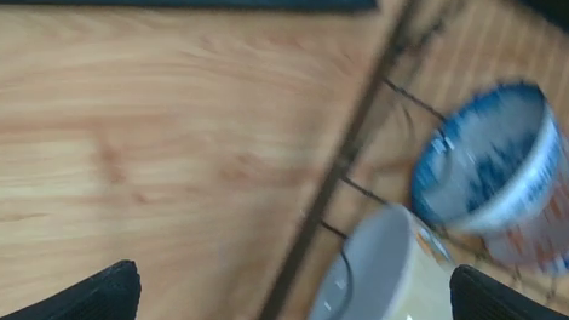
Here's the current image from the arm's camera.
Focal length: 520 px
Prompt: Pushing the patterned bowl seen at 487,166 from its right side in the image, would it travel toward the edge or the middle of the photo?
Response: the middle

Prompt: Is the horizontal gap from the dish rack seen at 505,18 to the left edge bigger than half the image width?
Response: yes

